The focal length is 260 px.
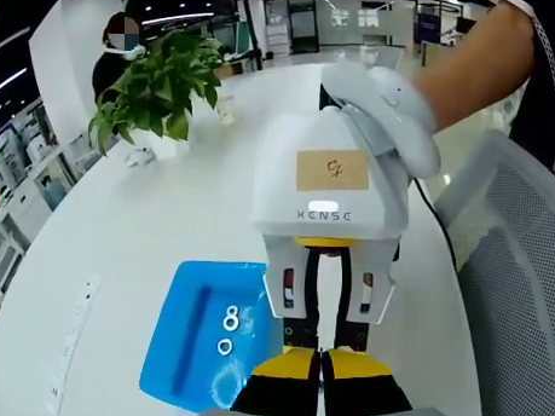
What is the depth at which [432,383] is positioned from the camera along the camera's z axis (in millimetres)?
173

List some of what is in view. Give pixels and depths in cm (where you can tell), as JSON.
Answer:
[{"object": "container", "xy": [184, 348], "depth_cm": 25.8}, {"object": "mesh office chair", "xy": [532, 294]}]

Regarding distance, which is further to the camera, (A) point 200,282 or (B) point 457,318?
(A) point 200,282

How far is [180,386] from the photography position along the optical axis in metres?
0.223

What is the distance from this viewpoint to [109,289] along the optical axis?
0.359 m

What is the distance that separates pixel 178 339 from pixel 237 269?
11.5 centimetres

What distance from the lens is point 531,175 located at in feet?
0.616

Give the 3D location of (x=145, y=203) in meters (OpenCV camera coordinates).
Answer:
(-0.305, -0.016, 0.533)

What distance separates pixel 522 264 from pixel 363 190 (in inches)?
10.66

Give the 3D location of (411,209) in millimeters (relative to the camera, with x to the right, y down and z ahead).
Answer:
(209, 0, 362)

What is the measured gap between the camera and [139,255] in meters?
0.407

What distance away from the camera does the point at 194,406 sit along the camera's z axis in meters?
0.169

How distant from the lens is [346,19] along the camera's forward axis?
479.1cm

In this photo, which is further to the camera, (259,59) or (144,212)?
(259,59)

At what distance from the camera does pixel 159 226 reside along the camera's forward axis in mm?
456

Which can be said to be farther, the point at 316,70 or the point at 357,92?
the point at 316,70

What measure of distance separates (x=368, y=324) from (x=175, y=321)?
8.77 inches

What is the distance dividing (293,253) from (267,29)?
708.2cm
